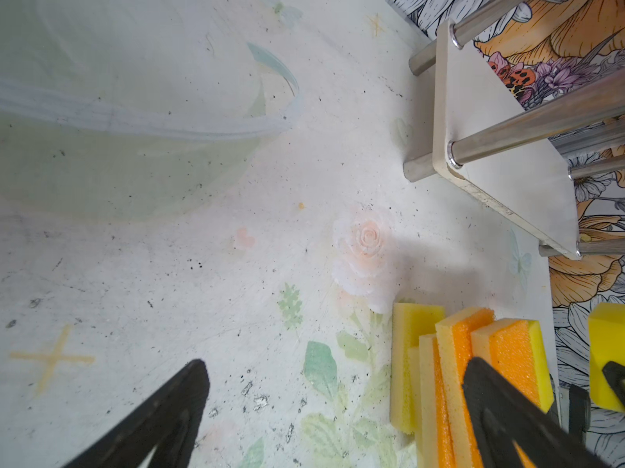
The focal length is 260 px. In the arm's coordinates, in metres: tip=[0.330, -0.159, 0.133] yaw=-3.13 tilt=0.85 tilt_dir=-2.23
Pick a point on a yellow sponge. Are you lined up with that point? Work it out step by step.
Yellow sponge: at (614, 320)
Spot straight below the gripper: (241, 323)
Offset right in the image: about 0.292 m
Offset up in the image: about -0.006 m
Image right, in the arm's axes = (cos(yaw), sin(yaw)) = (cos(-3.13), sin(-3.13)) = (-1.000, -0.012)
Image up, in the arm's axes = (-sin(yaw), cos(yaw)) = (0.012, -1.000)
Move = offset right * image right + offset up * image up = 0.292 * (-1.000, -0.012) + (-0.006) * (0.012, -1.000) = (-0.292, 0.002) m
Target = tip + move = (0.330, -0.159) + (-0.292, 0.002) = (0.038, -0.157) m
Distance to move = sqrt((-0.292)^2 + 0.002^2) = 0.292 m
Lined up (within 0.02 m)? 0.292 >= 0.02, so no
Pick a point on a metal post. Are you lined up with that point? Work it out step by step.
Metal post: at (421, 62)
Spot straight below the gripper: (241, 323)
Offset right in the image: about 0.228 m
Offset up in the image: about 0.310 m
Image right, in the arm's axes = (cos(yaw), sin(yaw)) = (cos(-3.13), sin(-3.13)) = (-1.000, -0.012)
Image up, in the arm's axes = (-sin(yaw), cos(yaw)) = (0.012, -1.000)
Move = offset right * image right + offset up * image up = 0.228 * (-1.000, -0.012) + 0.310 * (0.012, -1.000) = (-0.224, -0.313) m
Target = tip + move = (0.330, -0.159) + (-0.224, -0.313) = (0.106, -0.472) m
Distance to move = sqrt((-0.224)^2 + (-0.313)^2) = 0.385 m
Lined up (within 0.02 m)? 0.385 >= 0.02, so no
